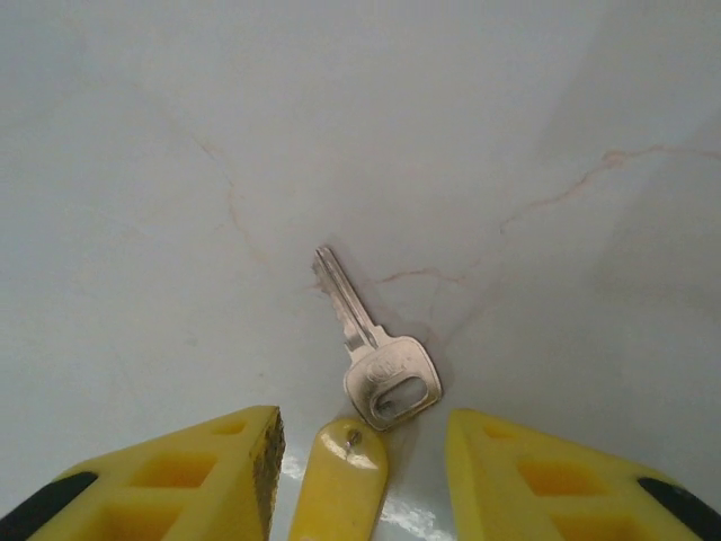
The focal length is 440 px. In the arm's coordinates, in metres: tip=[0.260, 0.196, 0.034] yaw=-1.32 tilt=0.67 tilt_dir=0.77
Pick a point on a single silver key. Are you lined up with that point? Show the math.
Single silver key: pixel (377, 355)
Where the gripper would land if it went straight down: (398, 407)
Offset right in the image ≈ -0.006 m
Offset up in the image ≈ 0.014 m
Image right, in the arm's axes = (cos(yaw), sin(yaw)) = (cos(-1.32), sin(-1.32)) = (0.248, -0.969)
Image up, in the arm's axes = (-sin(yaw), cos(yaw)) = (0.969, 0.248)
Move = offset right × image right + offset up × image up = -0.006 × (0.248, -0.969) + 0.014 × (0.969, 0.248) = (0.012, 0.009) m
Target = tip + move = (0.260, 0.196) + (0.012, 0.009) = (0.272, 0.205) m
Distance to move = √(0.012² + 0.009²) = 0.015 m
Lined up (within 0.02 m)? 0.015 < 0.02, so yes
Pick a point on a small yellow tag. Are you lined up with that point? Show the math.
Small yellow tag: pixel (339, 479)
Where the gripper would land if it went straight down: (398, 407)
Offset right in the image ≈ -0.014 m
Offset up in the image ≈ -0.018 m
Image right, in the arm's axes = (cos(yaw), sin(yaw)) = (cos(-1.32), sin(-1.32)) = (0.248, -0.969)
Image up, in the arm's axes = (-sin(yaw), cos(yaw)) = (0.969, 0.248)
Move = offset right × image right + offset up × image up = -0.014 × (0.248, -0.969) + (-0.018) × (0.969, 0.248) = (-0.021, 0.009) m
Target = tip + move = (0.260, 0.196) + (-0.021, 0.009) = (0.239, 0.205) m
Distance to move = √((-0.021)² + 0.009²) = 0.023 m
Lined up (within 0.02 m)? 0.023 ≥ 0.02, so no
